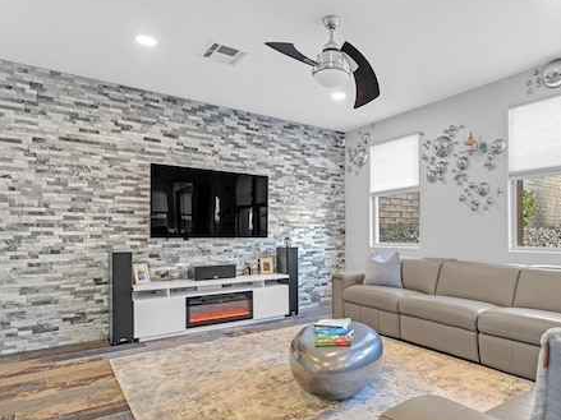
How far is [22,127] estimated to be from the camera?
4128mm

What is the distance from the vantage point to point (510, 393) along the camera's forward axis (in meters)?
2.46

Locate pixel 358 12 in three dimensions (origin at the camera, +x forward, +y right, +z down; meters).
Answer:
(2.92, 0.58, -1.44)

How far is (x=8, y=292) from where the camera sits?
396 centimetres

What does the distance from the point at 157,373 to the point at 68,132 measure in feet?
8.67

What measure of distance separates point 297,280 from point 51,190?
2910 millimetres

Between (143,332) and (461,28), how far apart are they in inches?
161

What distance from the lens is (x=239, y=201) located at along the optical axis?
5.11m

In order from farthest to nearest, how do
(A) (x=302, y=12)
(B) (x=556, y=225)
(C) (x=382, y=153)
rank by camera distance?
(C) (x=382, y=153)
(B) (x=556, y=225)
(A) (x=302, y=12)

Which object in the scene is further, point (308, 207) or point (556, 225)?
point (308, 207)

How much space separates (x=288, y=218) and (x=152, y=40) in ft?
9.40

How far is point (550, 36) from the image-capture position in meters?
3.11

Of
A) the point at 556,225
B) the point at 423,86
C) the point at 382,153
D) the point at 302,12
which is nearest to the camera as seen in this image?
the point at 302,12

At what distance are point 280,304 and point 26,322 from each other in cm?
264

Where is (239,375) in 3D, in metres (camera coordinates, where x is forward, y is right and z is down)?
(3.00, -0.30, 1.28)

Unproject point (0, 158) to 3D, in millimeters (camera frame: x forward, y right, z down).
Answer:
(4017, -2562, -457)

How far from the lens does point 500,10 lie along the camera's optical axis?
9.15 feet

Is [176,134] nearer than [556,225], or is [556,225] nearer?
[556,225]

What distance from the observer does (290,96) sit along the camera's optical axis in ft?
15.4

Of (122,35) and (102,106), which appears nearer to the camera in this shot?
(122,35)

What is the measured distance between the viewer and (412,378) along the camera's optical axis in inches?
111

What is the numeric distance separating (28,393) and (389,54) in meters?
3.90

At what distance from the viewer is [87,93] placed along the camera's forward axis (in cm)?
443
